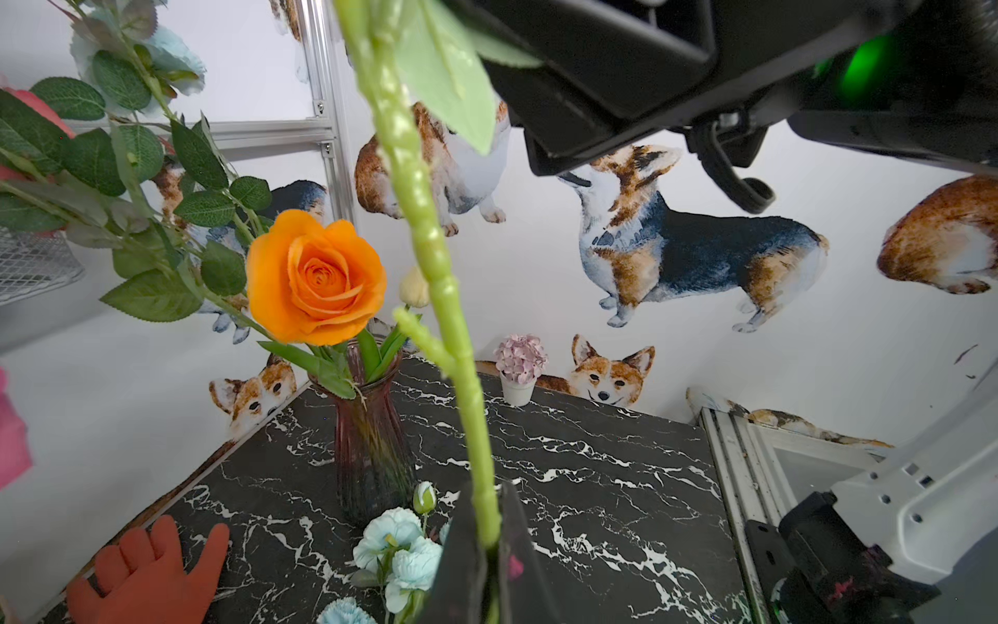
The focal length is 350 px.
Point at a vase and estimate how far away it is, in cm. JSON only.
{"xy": [372, 453], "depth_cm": 39.2}
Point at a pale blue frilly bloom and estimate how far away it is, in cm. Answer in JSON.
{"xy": [396, 525], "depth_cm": 38.1}
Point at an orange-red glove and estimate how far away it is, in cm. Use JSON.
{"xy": [150, 592], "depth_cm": 35.5}
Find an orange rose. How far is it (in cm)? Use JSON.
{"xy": [317, 284], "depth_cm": 19.5}
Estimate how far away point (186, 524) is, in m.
0.437
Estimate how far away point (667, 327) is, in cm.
59.7
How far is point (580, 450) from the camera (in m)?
0.549
